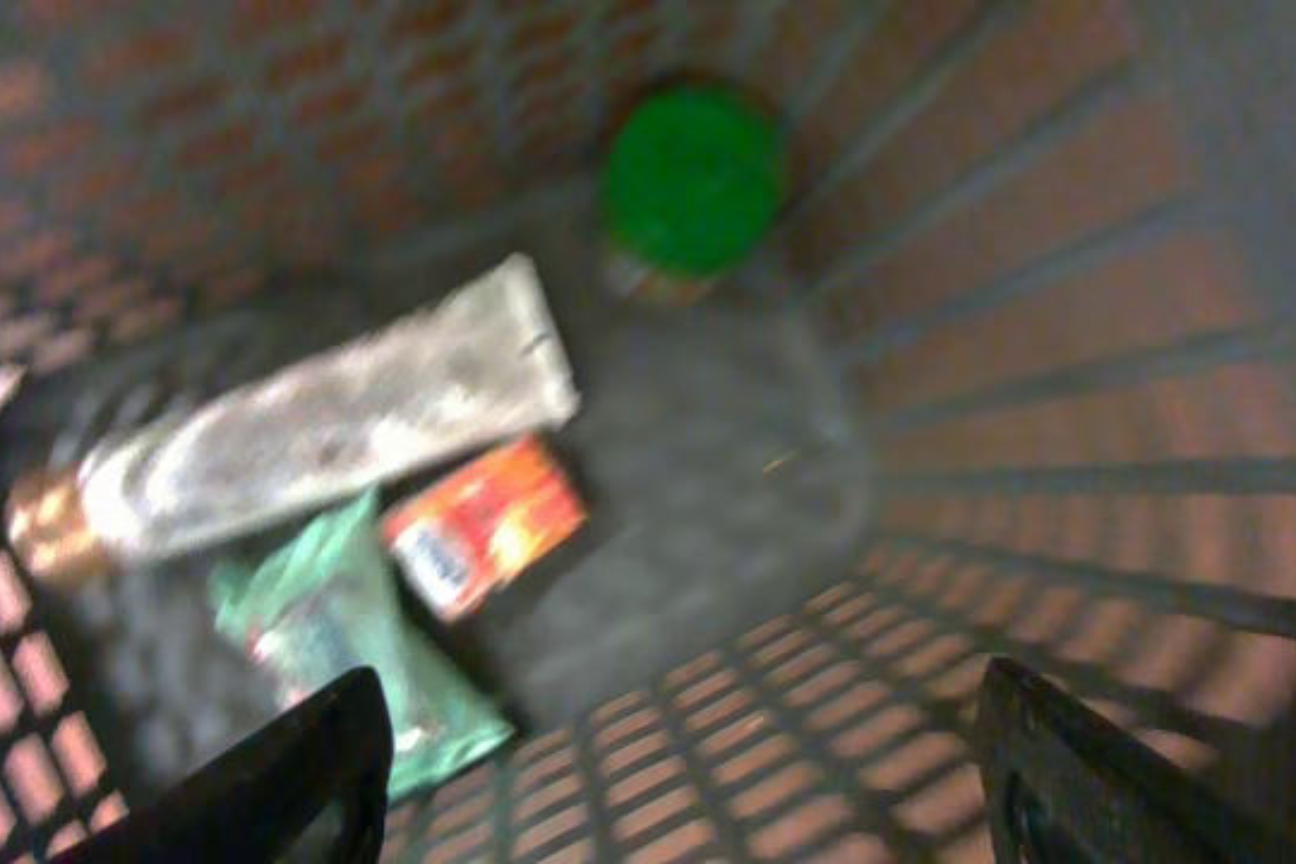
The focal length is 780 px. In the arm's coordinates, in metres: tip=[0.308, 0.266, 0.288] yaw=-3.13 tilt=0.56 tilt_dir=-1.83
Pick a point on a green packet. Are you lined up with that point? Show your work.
Green packet: at (310, 615)
Spot straight below the gripper: (587, 552)
Gap right in the image: about -0.114 m
Gap up in the image: about -0.024 m
Image right, in the arm's axes = (cos(yaw), sin(yaw)) = (cos(-3.13), sin(-3.13)) = (-1.000, -0.012)
Image up, in the arm's axes = (-sin(yaw), cos(yaw)) = (0.012, -1.000)
Move = gap right * image right + gap up * image up = -0.114 * (-1.000, -0.012) + (-0.024) * (0.012, -1.000) = (0.114, 0.025) m
New position = tip + move = (0.308, 0.266) + (0.114, 0.025) = (0.422, 0.291) m
Length of the move = sqrt(0.114^2 + 0.025^2) = 0.117 m
Lined up (within 0.02 m)? 0.117 >= 0.02, so no
